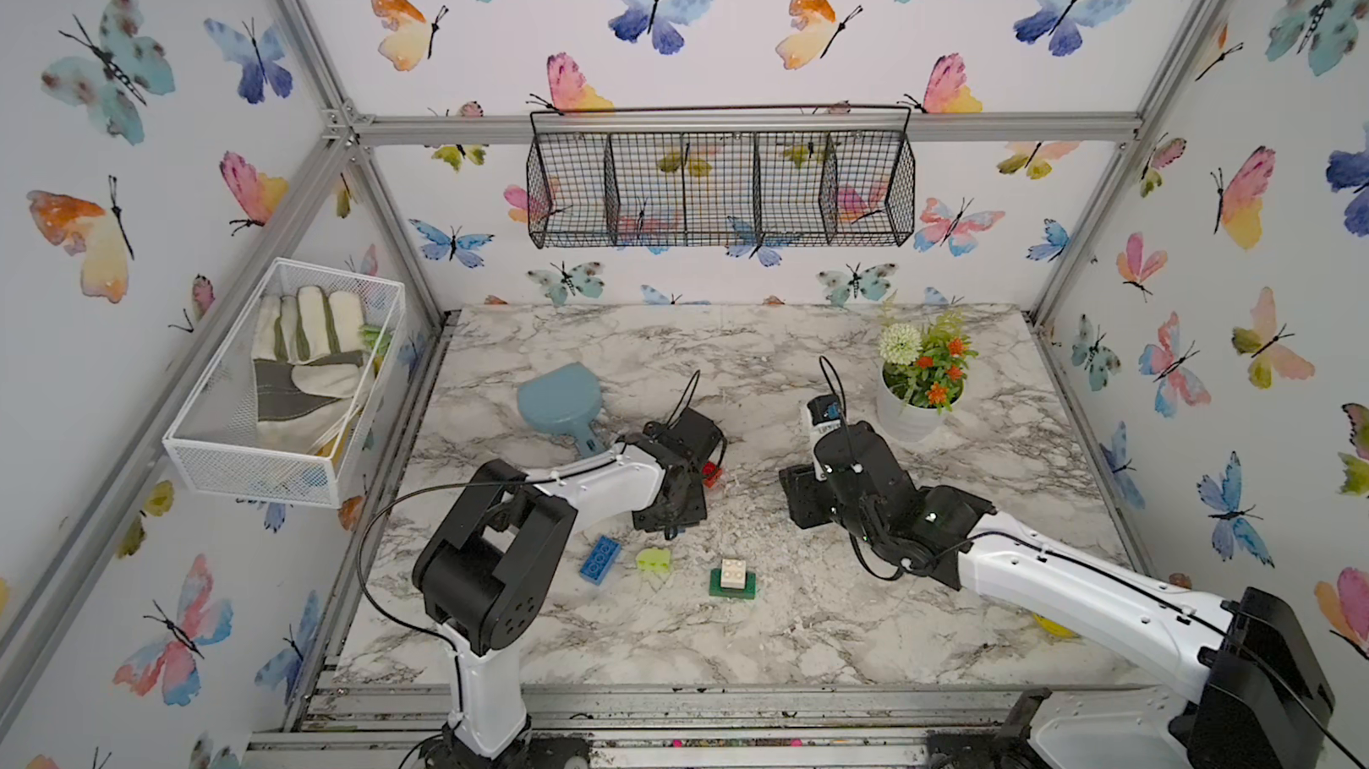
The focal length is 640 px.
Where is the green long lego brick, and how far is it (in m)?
(747, 591), 0.881 m
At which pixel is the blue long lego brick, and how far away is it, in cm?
(599, 561), 90.7 cm
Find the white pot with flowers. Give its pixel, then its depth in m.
(922, 377), 0.962 m
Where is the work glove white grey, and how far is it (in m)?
(309, 347), 0.785 m
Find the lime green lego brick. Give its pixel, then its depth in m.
(650, 559), 0.900 m
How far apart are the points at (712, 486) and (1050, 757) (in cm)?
53.6
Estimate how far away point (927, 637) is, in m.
0.860
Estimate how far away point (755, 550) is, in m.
0.936
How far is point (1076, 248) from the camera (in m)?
1.120
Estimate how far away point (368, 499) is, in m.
1.042
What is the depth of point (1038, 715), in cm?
65.6
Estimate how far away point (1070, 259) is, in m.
1.142
